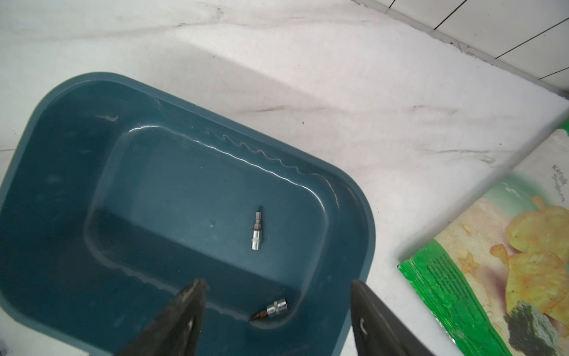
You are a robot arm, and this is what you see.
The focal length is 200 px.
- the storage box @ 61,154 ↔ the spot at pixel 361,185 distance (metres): 0.26
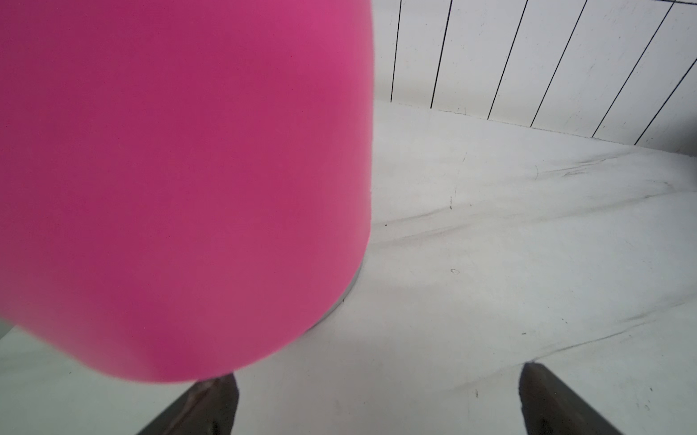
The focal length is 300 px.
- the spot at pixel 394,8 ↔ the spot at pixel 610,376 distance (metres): 0.37
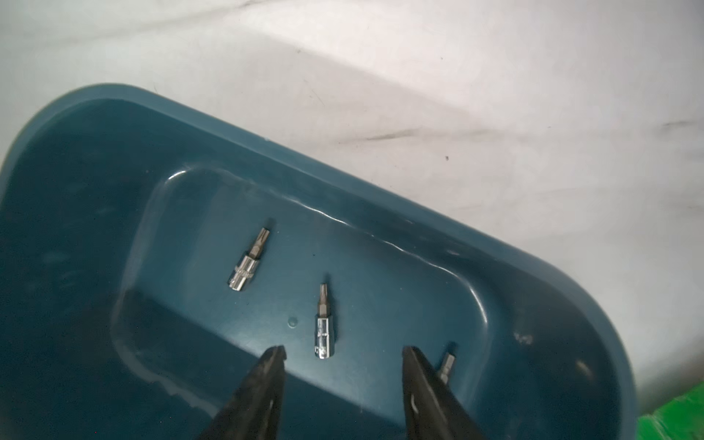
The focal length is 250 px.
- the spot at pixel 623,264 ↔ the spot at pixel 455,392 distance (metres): 0.11
